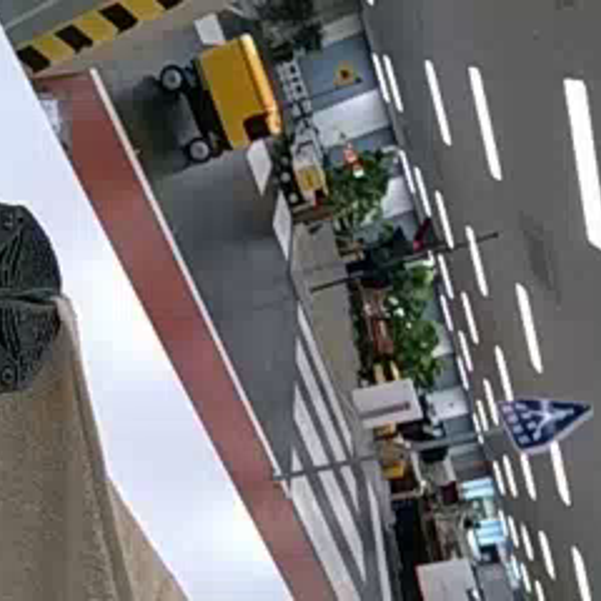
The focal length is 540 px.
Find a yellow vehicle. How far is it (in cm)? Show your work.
Location: (221, 83)
Edge pixels: (204, 53), (239, 147)
Apparent size = sqrt((239 - 204)**2 + (147 - 53)**2) = 100 px
Real size ~ 69.8 cm
Depth = focal length * real size / apparent size = 540 * 69.8 / 100 = 376.9 cm
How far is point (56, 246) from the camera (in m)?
0.545
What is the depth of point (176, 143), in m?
4.034
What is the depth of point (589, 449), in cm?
594.2
